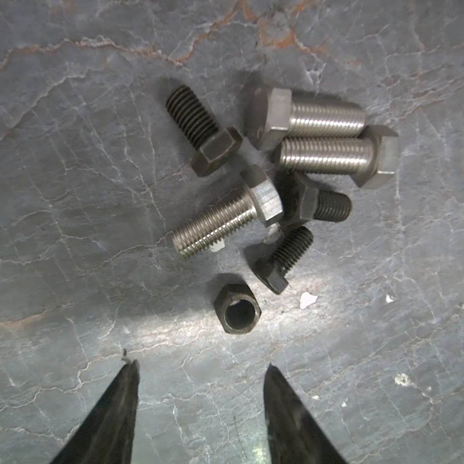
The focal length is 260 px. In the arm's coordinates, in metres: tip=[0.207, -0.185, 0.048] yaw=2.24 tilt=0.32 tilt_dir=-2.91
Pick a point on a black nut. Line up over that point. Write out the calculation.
Black nut: at (237, 306)
Spot straight below the gripper: (188, 320)
Gap right in the image ≈ 0.025 m
Gap up in the image ≈ 0.009 m
Image right, in the arm's axes = (cos(yaw), sin(yaw)) = (cos(2.24), sin(2.24)) = (-0.620, 0.784)
Image up, in the arm's axes = (-sin(yaw), cos(yaw)) = (-0.784, -0.620)
Move = gap right × image right + gap up × image up = 0.025 × (-0.620, 0.784) + 0.009 × (-0.784, -0.620) = (-0.023, 0.014) m
Target = tip + move = (0.207, -0.185) + (-0.023, 0.014) = (0.184, -0.171) m
Distance to move = √((-0.023)² + 0.014²) = 0.027 m
Lined up already (within 0.02 m)? 0.027 ≥ 0.02, so no
